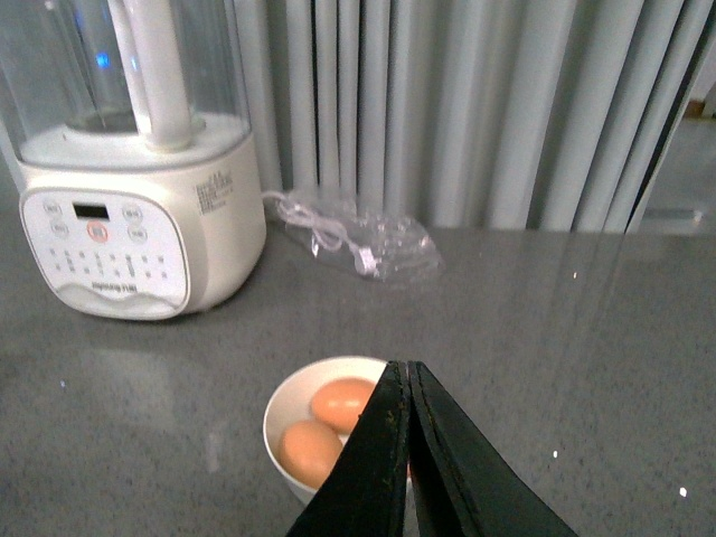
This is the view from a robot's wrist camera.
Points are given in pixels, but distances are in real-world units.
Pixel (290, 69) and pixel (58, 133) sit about 10.9 in from each other.
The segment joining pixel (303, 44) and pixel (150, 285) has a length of 13.5 in.
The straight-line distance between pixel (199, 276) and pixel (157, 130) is 5.2 in.
